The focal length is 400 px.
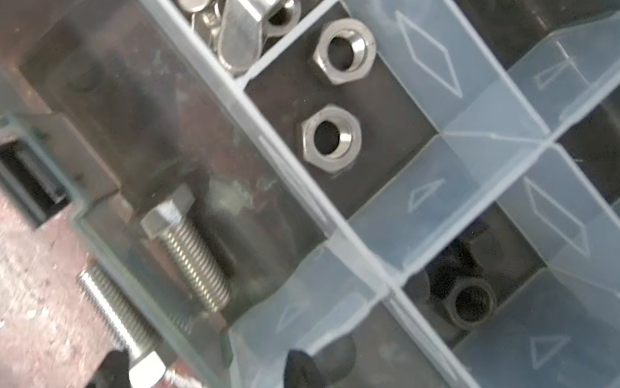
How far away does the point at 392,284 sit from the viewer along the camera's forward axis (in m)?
0.133

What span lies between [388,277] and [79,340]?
13.3 centimetres

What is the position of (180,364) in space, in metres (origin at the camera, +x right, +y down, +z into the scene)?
(-0.059, 0.071, 0.179)

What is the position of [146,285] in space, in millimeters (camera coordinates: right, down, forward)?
(-56, 30, 132)

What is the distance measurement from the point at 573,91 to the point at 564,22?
0.057 metres

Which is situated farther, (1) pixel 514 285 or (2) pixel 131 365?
(1) pixel 514 285

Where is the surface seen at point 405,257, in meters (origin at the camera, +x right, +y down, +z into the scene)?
(0.027, 0.017, 0.138)

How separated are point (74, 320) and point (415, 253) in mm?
141

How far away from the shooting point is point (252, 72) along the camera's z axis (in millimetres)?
113

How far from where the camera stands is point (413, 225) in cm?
15.1

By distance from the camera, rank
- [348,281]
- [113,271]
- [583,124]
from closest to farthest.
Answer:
[113,271] < [348,281] < [583,124]

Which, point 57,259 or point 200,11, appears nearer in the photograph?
point 200,11

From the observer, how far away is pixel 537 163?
0.507 ft

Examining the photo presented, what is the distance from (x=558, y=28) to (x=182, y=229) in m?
0.175

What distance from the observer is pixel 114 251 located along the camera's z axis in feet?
0.412

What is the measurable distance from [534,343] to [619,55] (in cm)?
10.2

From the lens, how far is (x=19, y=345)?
6.24 inches

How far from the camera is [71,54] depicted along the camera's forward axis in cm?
14.4

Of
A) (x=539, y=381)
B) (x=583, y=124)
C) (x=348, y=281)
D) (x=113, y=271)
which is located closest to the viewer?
(x=113, y=271)

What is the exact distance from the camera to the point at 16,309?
6.13 inches

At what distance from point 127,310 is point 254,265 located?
0.056 meters

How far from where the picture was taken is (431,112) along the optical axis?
0.598 feet

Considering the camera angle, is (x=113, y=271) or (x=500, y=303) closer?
(x=113, y=271)
